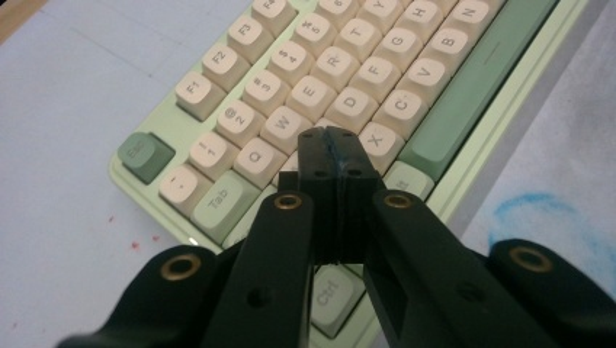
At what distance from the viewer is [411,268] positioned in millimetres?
61

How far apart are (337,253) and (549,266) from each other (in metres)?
0.052

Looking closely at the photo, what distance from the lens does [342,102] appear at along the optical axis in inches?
6.39

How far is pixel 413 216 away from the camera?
76 mm

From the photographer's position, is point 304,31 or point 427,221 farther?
point 304,31

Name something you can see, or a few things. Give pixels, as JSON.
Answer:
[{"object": "keyboard", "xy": [349, 80]}]

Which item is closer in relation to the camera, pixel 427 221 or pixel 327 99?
pixel 427 221

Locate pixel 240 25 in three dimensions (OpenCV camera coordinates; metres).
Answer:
(-0.039, -0.086, 0.182)

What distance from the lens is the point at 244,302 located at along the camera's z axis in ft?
0.171

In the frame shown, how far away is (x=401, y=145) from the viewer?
15.0 centimetres

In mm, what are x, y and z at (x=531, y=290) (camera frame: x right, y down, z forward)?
(41, 21, 57)

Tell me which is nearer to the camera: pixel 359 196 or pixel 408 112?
pixel 359 196

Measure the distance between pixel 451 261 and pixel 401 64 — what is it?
13.1 centimetres

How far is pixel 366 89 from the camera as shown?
6.47 inches

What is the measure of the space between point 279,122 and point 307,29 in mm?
57

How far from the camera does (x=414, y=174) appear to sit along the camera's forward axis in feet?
0.460

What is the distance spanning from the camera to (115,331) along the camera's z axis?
48mm

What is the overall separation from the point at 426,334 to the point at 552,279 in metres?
0.027
